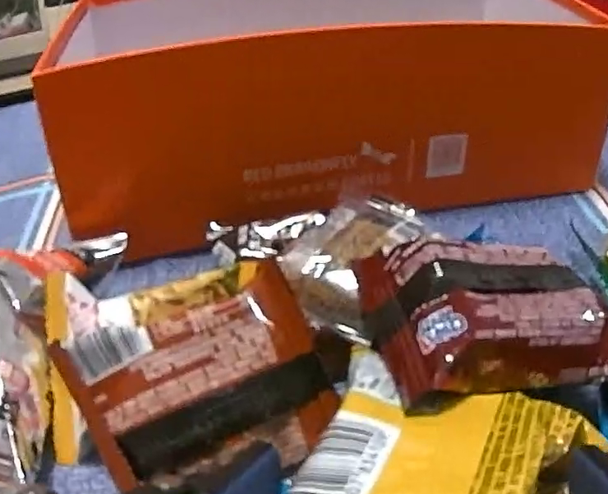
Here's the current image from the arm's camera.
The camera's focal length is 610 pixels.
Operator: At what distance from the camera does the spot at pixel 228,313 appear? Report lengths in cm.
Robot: 19.5 centimetres
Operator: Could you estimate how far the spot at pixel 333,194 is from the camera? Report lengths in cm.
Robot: 29.6 centimetres
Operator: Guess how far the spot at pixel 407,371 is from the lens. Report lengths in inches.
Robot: 6.5 inches
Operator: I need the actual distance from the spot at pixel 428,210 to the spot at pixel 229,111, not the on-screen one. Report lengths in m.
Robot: 0.120 metres
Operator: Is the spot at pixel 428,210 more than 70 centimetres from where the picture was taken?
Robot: No
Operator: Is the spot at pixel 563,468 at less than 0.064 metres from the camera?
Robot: No
